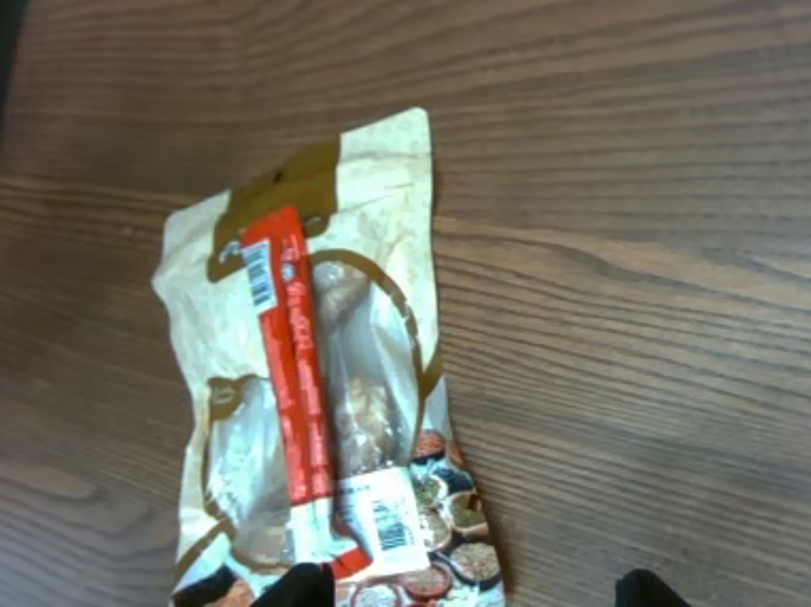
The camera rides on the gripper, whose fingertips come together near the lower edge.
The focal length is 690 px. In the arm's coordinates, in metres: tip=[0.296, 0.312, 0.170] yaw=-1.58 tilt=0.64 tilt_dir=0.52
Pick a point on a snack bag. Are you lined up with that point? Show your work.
Snack bag: pixel (328, 478)
Where the gripper would land if lowered vertically: (649, 494)
Offset right in the image ~ -0.117 m
Offset up in the image ~ 0.004 m
Image right, in the arm's axes = (cos(yaw), sin(yaw)) = (cos(-1.58), sin(-1.58)) = (-0.009, -1.000)
Image up, in the arm's axes = (-sin(yaw), cos(yaw)) = (1.000, -0.009)
Move = offset right * image right + offset up * image up = -0.117 * (-0.009, -1.000) + 0.004 * (1.000, -0.009) = (0.005, 0.117) m
Goal = tip + move = (0.296, 0.312) + (0.005, 0.117) = (0.301, 0.429) m
Distance to move = sqrt(0.005**2 + 0.117**2) = 0.117 m
Lined up (within 0.02 m)? 0.117 >= 0.02, so no
